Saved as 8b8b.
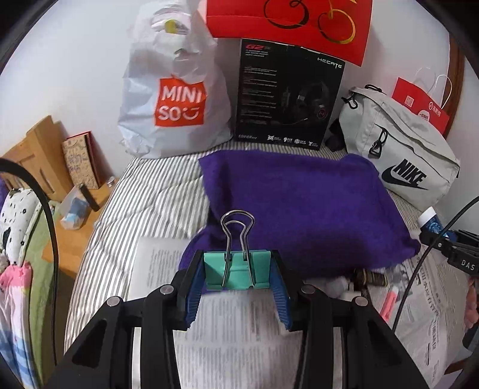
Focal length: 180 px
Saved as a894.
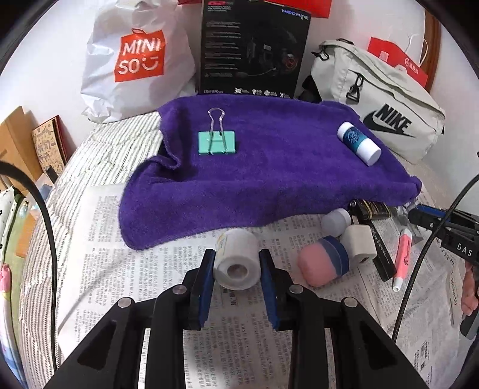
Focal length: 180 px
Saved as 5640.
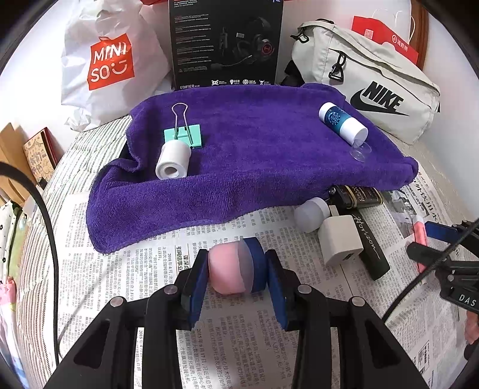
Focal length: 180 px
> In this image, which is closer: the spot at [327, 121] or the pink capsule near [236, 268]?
the pink capsule near [236, 268]
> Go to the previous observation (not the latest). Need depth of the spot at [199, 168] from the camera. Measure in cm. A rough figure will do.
19 cm
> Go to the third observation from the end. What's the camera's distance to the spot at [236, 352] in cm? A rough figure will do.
15 cm
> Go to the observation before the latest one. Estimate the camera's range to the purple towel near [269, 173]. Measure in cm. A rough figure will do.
19 cm
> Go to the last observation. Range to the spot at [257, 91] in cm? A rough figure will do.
25 cm
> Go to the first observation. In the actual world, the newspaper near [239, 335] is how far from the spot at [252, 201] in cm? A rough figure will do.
19 cm
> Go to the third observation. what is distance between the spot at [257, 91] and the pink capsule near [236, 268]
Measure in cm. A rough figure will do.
27 cm
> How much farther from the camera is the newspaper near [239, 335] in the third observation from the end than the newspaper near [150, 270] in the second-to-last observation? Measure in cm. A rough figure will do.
4 cm
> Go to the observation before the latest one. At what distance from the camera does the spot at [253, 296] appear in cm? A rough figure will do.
12 cm
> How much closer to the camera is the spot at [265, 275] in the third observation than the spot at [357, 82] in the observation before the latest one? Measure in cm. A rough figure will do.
14 cm
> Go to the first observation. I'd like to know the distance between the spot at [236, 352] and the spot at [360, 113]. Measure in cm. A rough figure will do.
48 cm
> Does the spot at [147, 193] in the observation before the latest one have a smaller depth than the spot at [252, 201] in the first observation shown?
yes
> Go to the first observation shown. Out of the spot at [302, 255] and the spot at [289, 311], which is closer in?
the spot at [289, 311]
